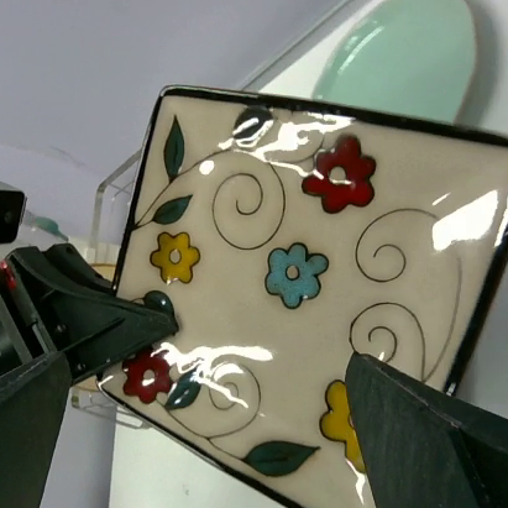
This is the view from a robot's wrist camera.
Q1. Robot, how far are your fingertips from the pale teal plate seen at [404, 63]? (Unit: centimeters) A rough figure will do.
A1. Around 43 cm, I'd say.

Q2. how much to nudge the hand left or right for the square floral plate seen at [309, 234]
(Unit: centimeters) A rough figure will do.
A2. My estimate is 5 cm to the right.

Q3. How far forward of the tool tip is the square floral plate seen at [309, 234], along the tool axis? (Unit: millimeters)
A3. Still 102 mm.

